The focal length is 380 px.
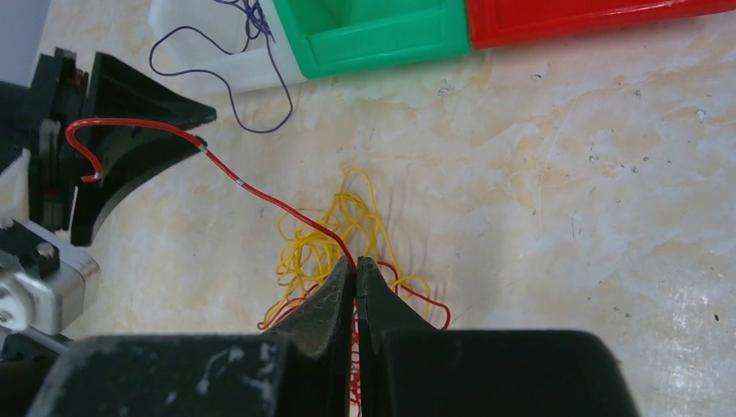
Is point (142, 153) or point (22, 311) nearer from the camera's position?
point (22, 311)

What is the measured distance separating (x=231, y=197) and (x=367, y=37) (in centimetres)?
18.0

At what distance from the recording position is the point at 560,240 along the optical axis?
20.8 cm

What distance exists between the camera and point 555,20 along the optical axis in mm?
196

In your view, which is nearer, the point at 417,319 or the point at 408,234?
the point at 417,319

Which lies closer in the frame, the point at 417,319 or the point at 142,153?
the point at 417,319

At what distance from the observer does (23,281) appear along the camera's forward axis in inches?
5.95

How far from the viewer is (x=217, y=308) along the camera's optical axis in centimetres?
31.5

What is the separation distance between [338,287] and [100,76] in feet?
0.729

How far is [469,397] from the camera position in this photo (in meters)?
0.030

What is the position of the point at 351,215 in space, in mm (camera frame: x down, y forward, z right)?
(3, 270, -12)

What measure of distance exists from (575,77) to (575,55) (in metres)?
0.014

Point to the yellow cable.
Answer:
(335,228)

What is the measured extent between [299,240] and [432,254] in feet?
0.349

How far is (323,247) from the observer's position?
0.277 meters

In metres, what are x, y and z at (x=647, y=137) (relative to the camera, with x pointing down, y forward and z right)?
(-0.039, 0.197, 0.149)

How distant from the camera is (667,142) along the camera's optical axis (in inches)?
7.61

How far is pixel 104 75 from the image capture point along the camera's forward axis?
23.4 centimetres

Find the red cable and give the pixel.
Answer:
(260, 195)
